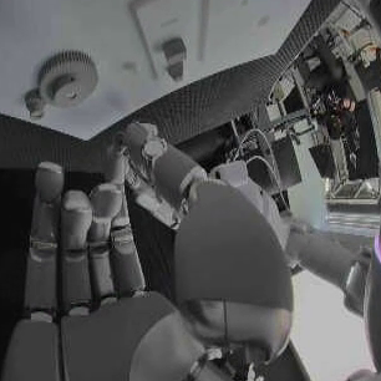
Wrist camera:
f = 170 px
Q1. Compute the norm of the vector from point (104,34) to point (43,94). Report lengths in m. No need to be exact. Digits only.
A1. 0.07

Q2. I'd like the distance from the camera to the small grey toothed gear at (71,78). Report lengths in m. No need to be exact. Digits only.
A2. 0.11

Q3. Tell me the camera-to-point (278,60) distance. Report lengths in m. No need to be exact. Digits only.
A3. 0.30

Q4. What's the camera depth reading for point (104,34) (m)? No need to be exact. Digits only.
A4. 0.11

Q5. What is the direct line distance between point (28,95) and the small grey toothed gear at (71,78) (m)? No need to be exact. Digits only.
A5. 0.05

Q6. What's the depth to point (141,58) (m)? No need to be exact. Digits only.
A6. 0.16

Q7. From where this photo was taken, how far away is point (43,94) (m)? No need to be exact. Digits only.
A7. 0.11

